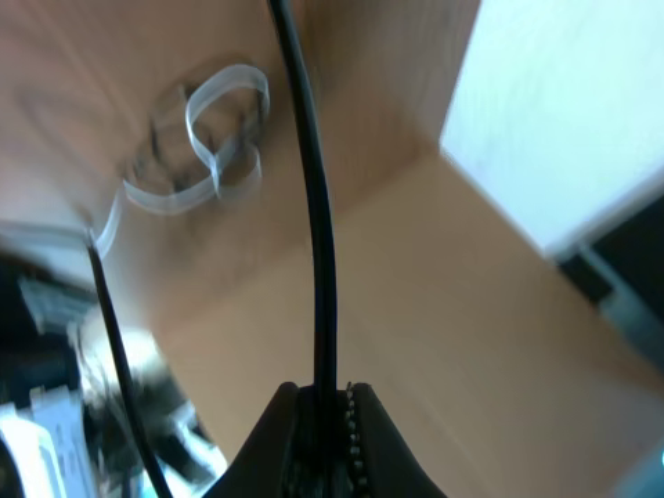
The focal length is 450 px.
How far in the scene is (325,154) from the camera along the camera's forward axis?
2.534 ft

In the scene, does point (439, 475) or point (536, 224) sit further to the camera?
point (536, 224)

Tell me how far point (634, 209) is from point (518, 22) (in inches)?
14.31

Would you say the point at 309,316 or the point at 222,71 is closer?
the point at 222,71

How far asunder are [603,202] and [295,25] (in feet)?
1.907

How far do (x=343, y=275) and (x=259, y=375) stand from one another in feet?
0.948

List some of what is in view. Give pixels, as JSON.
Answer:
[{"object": "black cable", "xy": [323, 249]}]

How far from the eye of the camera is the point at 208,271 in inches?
34.23

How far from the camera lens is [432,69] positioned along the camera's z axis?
0.763m

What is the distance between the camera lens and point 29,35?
0.331m

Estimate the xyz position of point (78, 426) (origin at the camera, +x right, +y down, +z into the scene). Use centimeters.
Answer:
(-26.4, 18.5, 46.1)

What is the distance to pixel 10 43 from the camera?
0.328 m

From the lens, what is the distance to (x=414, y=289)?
3.317ft

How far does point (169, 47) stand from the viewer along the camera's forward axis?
41.6 cm

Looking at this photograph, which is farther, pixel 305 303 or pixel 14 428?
pixel 305 303

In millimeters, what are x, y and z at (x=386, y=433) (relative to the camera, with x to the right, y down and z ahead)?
(9, 29, 71)

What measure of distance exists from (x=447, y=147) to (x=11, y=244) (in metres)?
0.887

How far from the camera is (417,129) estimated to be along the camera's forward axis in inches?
36.65
